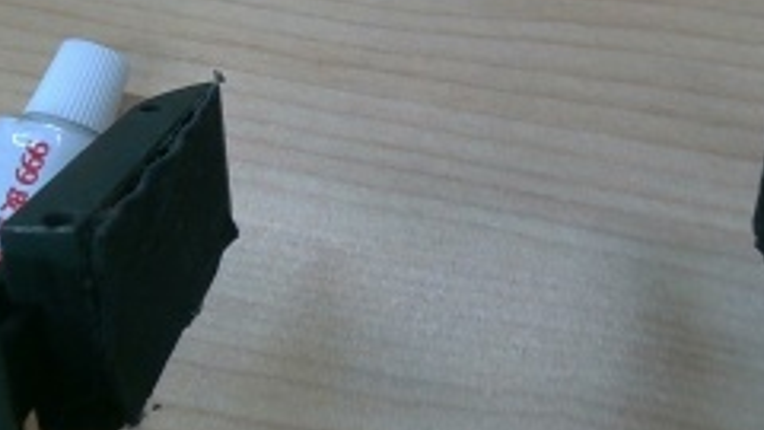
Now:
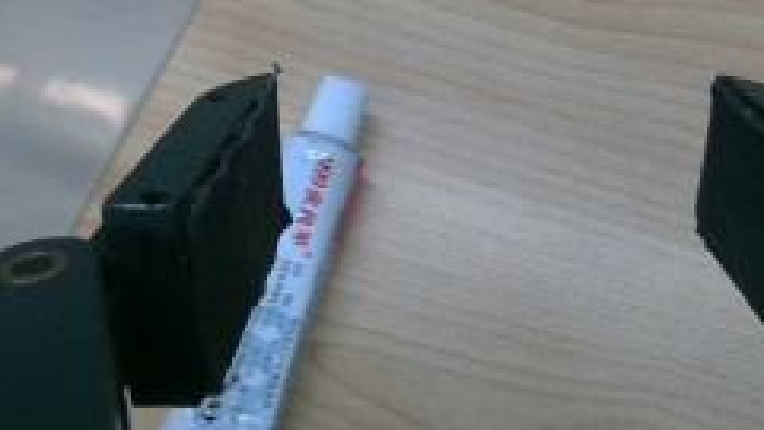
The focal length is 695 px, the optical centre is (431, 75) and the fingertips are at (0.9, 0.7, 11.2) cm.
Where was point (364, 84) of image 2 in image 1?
[131, 57]
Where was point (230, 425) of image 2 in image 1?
out of view
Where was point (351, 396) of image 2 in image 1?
out of view
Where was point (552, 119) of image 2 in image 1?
[393, 80]
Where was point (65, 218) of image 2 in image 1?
out of view
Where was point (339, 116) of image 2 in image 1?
[74, 92]
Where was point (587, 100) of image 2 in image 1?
[440, 52]
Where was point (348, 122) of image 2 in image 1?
[87, 99]
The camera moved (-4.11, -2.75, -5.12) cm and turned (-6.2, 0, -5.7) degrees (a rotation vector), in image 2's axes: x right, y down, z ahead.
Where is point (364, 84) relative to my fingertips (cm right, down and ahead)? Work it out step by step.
Match in image 1: (131, 57)
Lens distortion: small
Without the rotation = (131, 57) rotated by (6.2, 0, 5.7) degrees = (135, -49)
Parallax in x = 135 - 364 = -229 px
Pixels from centre = 135 - 431 = -296 px
Depth = (focal length * move right - pixels from centre * move ahead) / parallax = (695 * (-4.11) - (-296) * (-5.12)) / (-229) = (-2856.45 - 1515.52) / (-229) = -4371.97 / (-229) = 19.1 cm
Right of the camera = (x - centre x) * depth / focal length = (364 - 431) * 19.1 / 695 = -1.8 cm
Down from the camera = (y - centre y) * depth / focal length = (84 - 75) * 19.1 / 695 = 0.2 cm
From the fingertips = (right, down, depth) - fingertips = (-1.8, 0.2, 19.1) - (0.9, 0.7, 11.2) = (-2.7, -0.5, 7.9) cm
Would closing now pinch that exact spot? no
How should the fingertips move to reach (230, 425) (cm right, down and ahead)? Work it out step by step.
Match in image 1: out of view, so can't triangulate
Depth ~ 15.0 cm
Right of the camera = (x - centre x) * depth / focal length = (230 - 431) * 15.0 / 695 = -4.3 cm
Down from the camera = (y - centre y) * depth / focal length = (425 - 75) * 15.0 / 695 = 7.6 cm
From the fingertips = (right, down, depth) - fingertips = (-4.3, 7.6, 15.0) - (0.9, 0.7, 11.2) = (-5.2, 6.9, 3.8) cm
Would closing now pinch that exact spot? no
